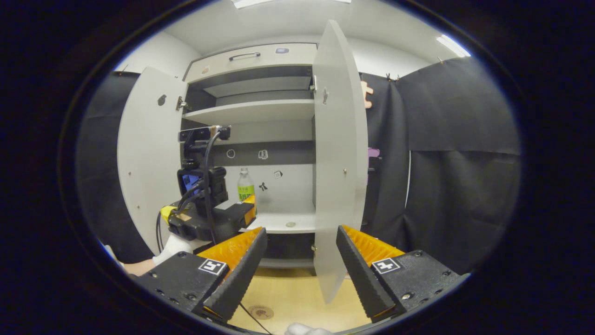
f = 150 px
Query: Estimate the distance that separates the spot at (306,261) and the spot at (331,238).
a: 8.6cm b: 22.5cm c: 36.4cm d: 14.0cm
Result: c: 36.4cm
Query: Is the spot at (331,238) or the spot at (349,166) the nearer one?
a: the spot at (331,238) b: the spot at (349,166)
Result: b: the spot at (349,166)
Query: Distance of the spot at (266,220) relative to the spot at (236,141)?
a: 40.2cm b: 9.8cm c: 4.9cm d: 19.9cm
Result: a: 40.2cm
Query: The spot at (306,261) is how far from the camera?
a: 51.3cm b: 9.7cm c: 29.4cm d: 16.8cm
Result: a: 51.3cm
